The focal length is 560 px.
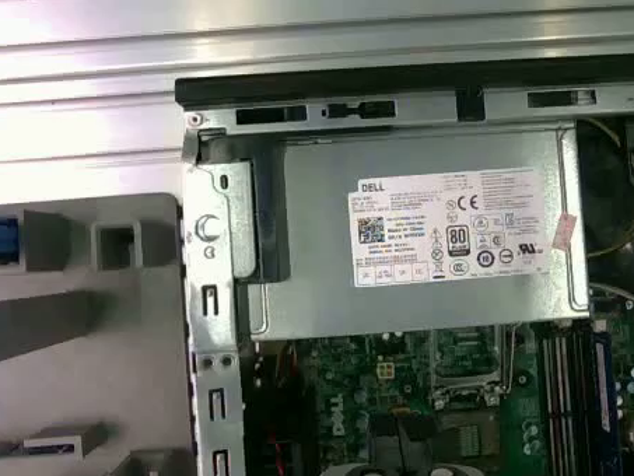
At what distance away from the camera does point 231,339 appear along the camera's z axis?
208 mm

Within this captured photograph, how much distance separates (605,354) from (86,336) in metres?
0.331

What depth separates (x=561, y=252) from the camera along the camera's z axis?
214 millimetres

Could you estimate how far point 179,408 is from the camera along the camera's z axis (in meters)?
0.373

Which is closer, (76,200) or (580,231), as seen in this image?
(580,231)

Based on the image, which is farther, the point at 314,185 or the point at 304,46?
the point at 304,46

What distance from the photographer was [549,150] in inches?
8.45

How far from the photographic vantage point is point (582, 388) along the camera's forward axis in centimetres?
34.2

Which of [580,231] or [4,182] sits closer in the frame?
[580,231]

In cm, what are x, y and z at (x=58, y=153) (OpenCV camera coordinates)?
(-17.6, -5.8, 39.1)

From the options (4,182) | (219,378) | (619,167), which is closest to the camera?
(219,378)

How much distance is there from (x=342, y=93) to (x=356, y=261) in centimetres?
6.5

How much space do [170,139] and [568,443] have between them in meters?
0.330

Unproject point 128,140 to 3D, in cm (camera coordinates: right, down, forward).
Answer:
(-12.8, -6.6, 38.8)

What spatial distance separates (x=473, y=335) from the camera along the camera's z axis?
1.162 feet

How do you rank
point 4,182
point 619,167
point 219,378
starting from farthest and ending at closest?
point 4,182 → point 619,167 → point 219,378

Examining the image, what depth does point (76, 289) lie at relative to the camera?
378mm

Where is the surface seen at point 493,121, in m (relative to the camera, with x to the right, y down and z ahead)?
(0.069, -0.045, 0.210)

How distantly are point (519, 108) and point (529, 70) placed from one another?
0.047 feet

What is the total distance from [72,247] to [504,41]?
1.067 ft

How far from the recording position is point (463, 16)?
1.235ft

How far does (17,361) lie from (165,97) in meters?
0.200

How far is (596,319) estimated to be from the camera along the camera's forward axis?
0.349 meters
